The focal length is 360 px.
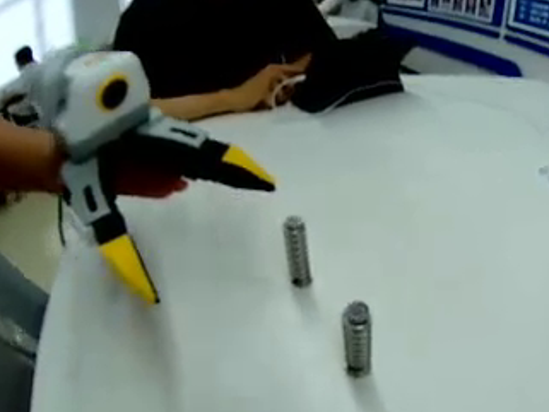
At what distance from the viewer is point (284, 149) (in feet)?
1.548

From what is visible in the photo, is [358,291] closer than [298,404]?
No

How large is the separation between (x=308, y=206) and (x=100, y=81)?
0.227 m

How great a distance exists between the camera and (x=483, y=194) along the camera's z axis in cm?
33.7

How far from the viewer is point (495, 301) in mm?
220

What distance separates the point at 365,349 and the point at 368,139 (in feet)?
1.139

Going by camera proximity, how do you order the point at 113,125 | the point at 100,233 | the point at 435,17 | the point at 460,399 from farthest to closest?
the point at 435,17 > the point at 113,125 > the point at 100,233 > the point at 460,399

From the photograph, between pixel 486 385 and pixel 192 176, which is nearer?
pixel 486 385

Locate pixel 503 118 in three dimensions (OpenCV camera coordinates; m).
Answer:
(0.384, -0.169, 0.527)

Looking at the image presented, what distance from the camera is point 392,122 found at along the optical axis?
1.706 feet

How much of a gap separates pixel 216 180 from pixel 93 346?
0.538 feet

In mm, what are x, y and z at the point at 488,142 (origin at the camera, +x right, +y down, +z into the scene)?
(294, -100, 443)

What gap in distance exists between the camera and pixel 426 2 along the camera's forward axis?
120.44 inches

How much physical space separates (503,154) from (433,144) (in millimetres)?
99

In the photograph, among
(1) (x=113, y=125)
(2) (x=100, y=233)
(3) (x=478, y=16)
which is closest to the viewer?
(2) (x=100, y=233)

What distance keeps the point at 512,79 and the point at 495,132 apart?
1.649 feet

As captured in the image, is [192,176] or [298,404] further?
[192,176]

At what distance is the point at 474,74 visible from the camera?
2602 mm

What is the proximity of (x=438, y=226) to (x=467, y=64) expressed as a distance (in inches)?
120.44

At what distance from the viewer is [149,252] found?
332mm

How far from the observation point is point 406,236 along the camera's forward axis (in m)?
0.296

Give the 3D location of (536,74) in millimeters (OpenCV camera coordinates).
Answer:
(1722, -1028, 1933)

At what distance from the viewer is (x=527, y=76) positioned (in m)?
2.025
